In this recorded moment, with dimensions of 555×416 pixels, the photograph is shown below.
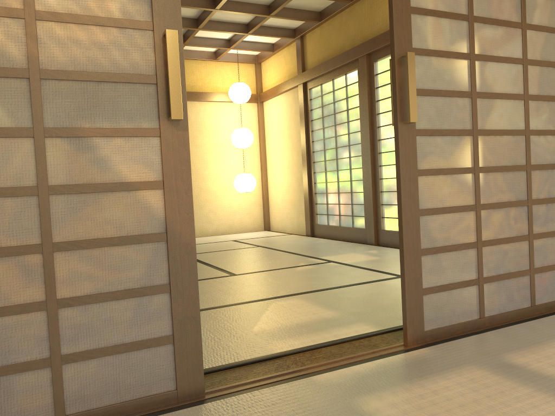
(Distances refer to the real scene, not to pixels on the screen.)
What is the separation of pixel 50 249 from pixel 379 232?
4.55 meters

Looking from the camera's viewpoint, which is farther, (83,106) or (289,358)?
(289,358)

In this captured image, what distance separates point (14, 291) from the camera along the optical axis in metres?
1.47

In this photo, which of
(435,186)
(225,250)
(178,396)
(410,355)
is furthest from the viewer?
(225,250)

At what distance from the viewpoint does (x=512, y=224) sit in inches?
95.9

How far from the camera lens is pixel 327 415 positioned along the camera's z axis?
1.54 metres

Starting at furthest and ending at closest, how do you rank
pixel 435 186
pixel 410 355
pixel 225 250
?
pixel 225 250, pixel 435 186, pixel 410 355

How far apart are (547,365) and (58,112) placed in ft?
6.46

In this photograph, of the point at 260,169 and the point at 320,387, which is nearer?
the point at 320,387

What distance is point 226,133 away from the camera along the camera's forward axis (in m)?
8.11

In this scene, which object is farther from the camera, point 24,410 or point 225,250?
point 225,250

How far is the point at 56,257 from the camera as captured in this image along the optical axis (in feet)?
4.99

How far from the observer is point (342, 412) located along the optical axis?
155 cm

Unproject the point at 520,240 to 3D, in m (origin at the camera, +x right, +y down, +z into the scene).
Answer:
(1.24, 0.17, 2.46)

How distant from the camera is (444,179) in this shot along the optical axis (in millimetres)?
2231

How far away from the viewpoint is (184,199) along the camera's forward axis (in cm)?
169

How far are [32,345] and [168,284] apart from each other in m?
0.45

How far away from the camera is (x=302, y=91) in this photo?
6.95 metres

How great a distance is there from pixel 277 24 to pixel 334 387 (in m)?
5.99

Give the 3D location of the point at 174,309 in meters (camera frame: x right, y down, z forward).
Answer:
(-0.36, 0.35, 1.68)

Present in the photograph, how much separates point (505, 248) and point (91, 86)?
2043 millimetres

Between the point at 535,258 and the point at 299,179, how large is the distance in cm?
496

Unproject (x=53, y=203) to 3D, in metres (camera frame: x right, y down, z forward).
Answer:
(-0.71, -0.01, 1.51)
